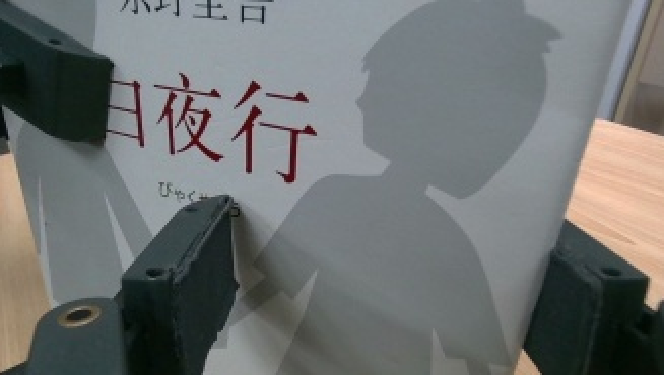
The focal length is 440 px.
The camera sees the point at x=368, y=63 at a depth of 7.2 cm.
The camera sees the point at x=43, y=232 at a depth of 16.7 cm.
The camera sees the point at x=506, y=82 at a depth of 6.3 cm.
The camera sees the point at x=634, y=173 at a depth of 36.7 cm.
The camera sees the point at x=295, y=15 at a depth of 7.6 cm.
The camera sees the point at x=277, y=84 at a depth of 8.2 cm.
